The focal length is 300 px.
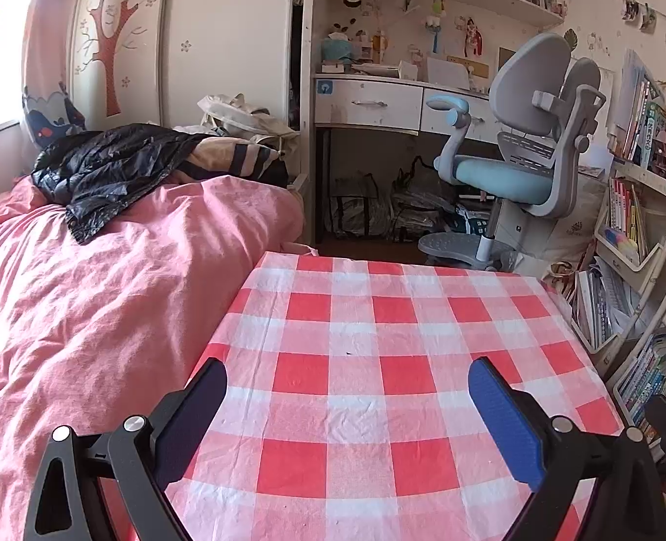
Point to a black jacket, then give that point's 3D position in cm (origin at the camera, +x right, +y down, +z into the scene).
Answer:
(103, 174), at (-58.3, -24.5, 57.2)

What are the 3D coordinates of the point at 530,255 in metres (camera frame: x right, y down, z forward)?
(0.702, -0.056, 0.910)

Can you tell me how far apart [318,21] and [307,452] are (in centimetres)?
131.5

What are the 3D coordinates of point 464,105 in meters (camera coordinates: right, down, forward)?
(0.329, -0.422, 0.629)

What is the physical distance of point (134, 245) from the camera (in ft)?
1.373

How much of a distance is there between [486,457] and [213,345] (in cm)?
31.0

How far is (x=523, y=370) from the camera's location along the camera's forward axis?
297 mm

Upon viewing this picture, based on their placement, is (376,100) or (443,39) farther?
(443,39)

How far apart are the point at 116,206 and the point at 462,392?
64.5 cm

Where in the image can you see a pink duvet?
(79, 311)

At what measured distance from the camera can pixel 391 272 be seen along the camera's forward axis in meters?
0.467

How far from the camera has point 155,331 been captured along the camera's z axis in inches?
11.62

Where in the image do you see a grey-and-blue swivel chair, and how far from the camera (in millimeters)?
(519, 164), 658 millimeters

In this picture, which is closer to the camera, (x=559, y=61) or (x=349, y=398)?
(x=349, y=398)

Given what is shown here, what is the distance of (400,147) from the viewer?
1.548 meters

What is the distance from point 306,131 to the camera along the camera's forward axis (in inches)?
39.85

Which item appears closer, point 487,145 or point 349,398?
point 349,398

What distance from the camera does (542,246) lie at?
87.4cm

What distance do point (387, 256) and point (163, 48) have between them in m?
1.417

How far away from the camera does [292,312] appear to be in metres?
0.383

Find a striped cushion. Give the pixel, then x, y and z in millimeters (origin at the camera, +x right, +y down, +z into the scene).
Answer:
[235,159], at (-240, -273, 681)
